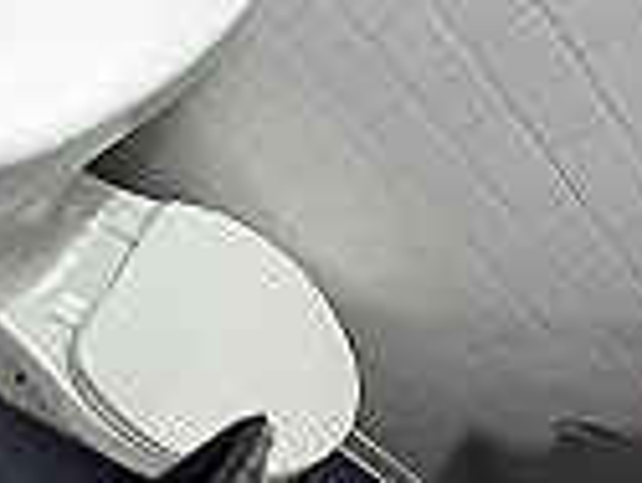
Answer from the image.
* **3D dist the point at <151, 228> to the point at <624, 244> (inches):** 25
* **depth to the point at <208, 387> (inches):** 24
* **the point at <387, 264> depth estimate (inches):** 29
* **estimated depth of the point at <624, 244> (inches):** 23
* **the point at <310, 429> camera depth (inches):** 27
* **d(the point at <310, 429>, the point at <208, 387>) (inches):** 7
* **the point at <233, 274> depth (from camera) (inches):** 28
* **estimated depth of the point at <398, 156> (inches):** 24
